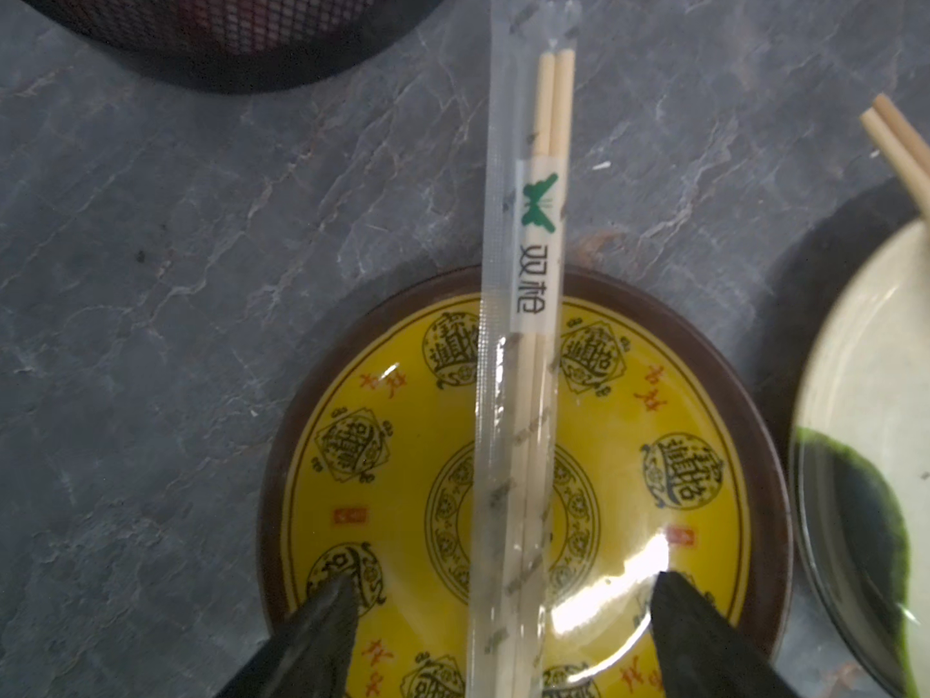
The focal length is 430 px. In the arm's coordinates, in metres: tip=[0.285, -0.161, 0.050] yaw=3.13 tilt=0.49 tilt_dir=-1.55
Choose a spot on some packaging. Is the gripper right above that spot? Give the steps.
Packaging: at (520, 521)
Going straight down, the gripper lands at: (503, 547)
Error right in the image ≈ 0.004 m
Error up in the image ≈ 0.006 m
Image right, in the arm's axes = (cos(yaw), sin(yaw)) = (cos(3.13), sin(3.13)) = (-1.000, 0.012)
Image up, in the arm's axes = (-sin(yaw), cos(yaw)) = (-0.012, -1.000)
Move = error right * image right + error up * image up = 0.004 * (-1.000, 0.012) + 0.006 * (-0.012, -1.000) = (-0.004, -0.006) m
Target = tip + move = (0.285, -0.161) + (-0.004, -0.006) = (0.281, -0.167) m
Length of the move = sqrt((-0.004)^2 + (-0.006)^2) = 0.007 m
Lined up (within 0.02 m)? 0.007 < 0.02, so yes
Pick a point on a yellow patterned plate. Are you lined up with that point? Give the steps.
Yellow patterned plate: at (667, 473)
Going straight down, the gripper lands at: (503, 547)
Error right in the image ≈ 0.050 m
Error up in the image ≈ 0.015 m
Image right, in the arm's axes = (cos(yaw), sin(yaw)) = (cos(3.13), sin(3.13)) = (-1.000, 0.012)
Image up, in the arm's axes = (-sin(yaw), cos(yaw)) = (-0.012, -1.000)
Move = error right * image right + error up * image up = 0.050 * (-1.000, 0.012) + 0.015 * (-0.012, -1.000) = (-0.050, -0.014) m
Target = tip + move = (0.285, -0.161) + (-0.050, -0.014) = (0.235, -0.175) m
Length of the move = sqrt((-0.050)^2 + (-0.014)^2) = 0.052 m
Lined up (within 0.02 m)? 0.052 >= 0.02, so no
